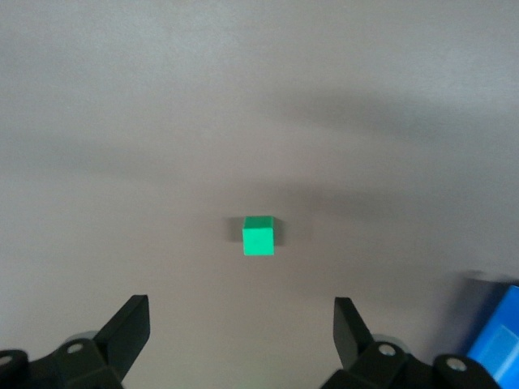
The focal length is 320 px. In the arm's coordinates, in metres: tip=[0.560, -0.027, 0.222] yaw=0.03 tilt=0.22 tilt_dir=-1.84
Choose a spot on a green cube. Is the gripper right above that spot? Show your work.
Green cube: at (258, 236)
Going straight down, the gripper lands at: (265, 194)
Error right in the image ≈ -0.007 m
Error up in the image ≈ -0.042 m
Image right, in the arm's axes = (cos(yaw), sin(yaw)) = (cos(0.03), sin(0.03)) = (1.000, 0.030)
Image up, in the arm's axes = (-sin(yaw), cos(yaw)) = (-0.030, 1.000)
Move = error right × image right + error up × image up = -0.007 × (1.000, 0.030) + (-0.042) × (-0.030, 1.000) = (-0.006, -0.042) m
Goal = tip + move = (0.560, -0.027) + (-0.006, -0.042) = (0.554, -0.069) m
Distance to move = √((-0.006)² + (-0.042)²) = 0.042 m
Lined up (within 0.02 m)? 0.042 ≥ 0.02, so no
